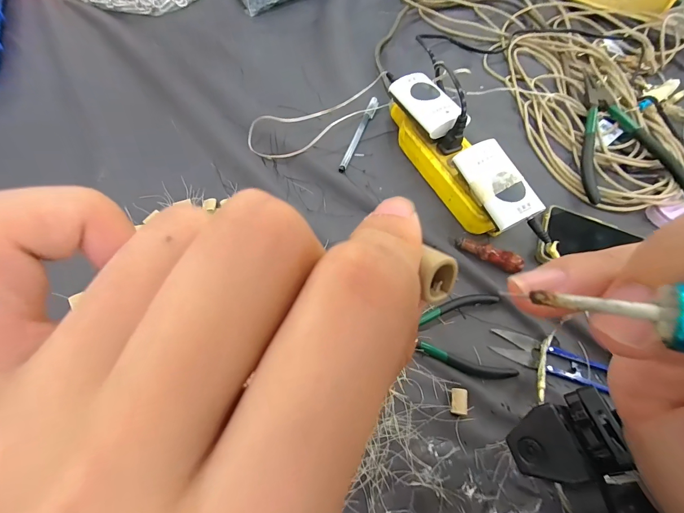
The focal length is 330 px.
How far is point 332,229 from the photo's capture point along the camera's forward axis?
0.36m

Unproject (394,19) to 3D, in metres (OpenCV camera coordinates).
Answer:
(0.085, -0.384, 0.534)

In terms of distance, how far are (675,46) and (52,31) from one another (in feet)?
3.10

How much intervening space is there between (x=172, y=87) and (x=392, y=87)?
0.986ft

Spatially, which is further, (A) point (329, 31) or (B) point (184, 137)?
(A) point (329, 31)

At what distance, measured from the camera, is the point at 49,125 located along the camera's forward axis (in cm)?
41.8

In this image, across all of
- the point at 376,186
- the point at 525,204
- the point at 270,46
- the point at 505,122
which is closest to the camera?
the point at 525,204

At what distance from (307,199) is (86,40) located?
44.5 centimetres

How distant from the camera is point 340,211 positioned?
0.37m

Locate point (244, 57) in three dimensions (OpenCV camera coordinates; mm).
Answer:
(-145, -295, 491)

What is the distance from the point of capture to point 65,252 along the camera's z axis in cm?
6.1

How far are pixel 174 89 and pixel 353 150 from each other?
265 mm

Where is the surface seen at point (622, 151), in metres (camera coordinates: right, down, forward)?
(0.363, -0.136, 0.427)

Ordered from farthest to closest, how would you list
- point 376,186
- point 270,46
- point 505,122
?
point 270,46 > point 505,122 > point 376,186

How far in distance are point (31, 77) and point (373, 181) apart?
506mm

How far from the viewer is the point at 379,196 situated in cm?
38.3

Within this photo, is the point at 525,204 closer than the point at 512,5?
Yes

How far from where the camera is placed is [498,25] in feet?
1.83

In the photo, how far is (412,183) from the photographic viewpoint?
0.40 meters

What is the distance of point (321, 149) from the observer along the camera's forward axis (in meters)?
0.42

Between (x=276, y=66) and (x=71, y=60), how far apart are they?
297 mm

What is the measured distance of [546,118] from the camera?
45.1 cm
